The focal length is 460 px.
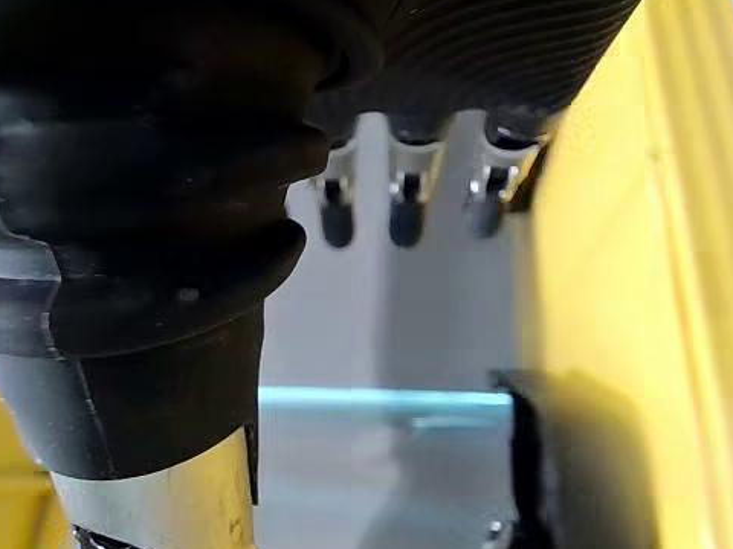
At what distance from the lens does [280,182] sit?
6.7 centimetres

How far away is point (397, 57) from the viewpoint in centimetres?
7.4

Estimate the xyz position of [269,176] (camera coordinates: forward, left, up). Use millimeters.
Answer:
(63, 13, 14)

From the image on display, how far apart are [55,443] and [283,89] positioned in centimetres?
6.4

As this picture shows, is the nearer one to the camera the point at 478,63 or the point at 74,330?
the point at 74,330

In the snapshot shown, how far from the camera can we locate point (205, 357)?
71 millimetres

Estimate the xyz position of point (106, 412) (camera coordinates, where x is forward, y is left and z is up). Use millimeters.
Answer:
(67, 40, -21)

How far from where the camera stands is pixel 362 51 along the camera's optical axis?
0.06 meters

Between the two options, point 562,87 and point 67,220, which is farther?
point 562,87

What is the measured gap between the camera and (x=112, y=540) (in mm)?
80

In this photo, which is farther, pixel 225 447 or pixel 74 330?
pixel 225 447

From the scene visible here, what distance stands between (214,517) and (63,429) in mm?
34

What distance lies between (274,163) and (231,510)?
6.9cm

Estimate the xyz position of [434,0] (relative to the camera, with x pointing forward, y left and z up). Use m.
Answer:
(0.065, -0.009, 0.037)

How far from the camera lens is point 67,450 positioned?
7.0 centimetres

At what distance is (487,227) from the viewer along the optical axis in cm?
17.8

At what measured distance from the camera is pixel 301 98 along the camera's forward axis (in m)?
0.06

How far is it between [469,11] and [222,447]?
0.08 metres

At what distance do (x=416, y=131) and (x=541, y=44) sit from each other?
52mm

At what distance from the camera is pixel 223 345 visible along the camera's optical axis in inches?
2.86
